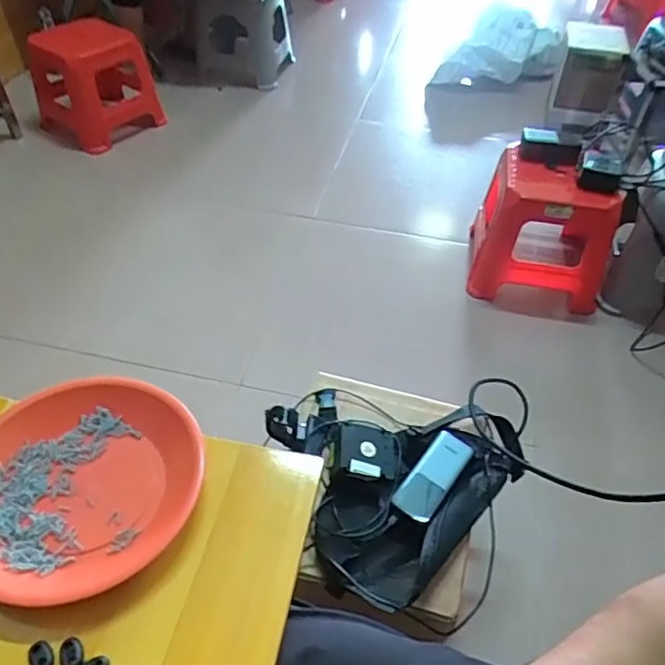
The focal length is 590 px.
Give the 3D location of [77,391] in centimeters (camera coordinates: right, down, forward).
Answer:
(-22.9, 5.3, 52.8)

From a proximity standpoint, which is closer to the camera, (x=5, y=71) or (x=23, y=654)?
(x=23, y=654)

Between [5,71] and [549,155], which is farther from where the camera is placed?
[5,71]

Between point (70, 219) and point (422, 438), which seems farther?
point (70, 219)

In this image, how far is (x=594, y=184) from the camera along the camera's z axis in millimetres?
1422

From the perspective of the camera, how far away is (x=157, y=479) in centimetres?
49.7

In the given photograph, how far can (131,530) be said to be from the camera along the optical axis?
0.466 meters

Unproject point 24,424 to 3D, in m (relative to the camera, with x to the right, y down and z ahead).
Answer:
(-0.268, 0.081, 0.513)

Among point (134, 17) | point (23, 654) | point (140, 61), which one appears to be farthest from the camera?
point (134, 17)

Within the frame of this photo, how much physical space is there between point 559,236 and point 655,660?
5.109 feet

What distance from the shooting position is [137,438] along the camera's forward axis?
52.4 cm

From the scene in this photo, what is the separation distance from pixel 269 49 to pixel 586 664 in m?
1.981

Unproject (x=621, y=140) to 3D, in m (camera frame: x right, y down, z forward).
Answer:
(0.968, -0.643, 1.954)

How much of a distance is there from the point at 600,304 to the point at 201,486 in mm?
1395

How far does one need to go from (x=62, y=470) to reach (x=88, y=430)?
4.2cm

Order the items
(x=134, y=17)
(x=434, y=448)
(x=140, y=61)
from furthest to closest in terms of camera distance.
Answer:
(x=134, y=17)
(x=140, y=61)
(x=434, y=448)

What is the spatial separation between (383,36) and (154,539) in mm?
2197

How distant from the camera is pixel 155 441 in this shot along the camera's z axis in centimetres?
51.9

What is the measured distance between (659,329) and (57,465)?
1.355m

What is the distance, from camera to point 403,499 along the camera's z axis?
744 mm

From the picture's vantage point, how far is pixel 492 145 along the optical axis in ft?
6.588

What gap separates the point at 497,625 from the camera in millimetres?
971

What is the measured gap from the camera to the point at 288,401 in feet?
4.113
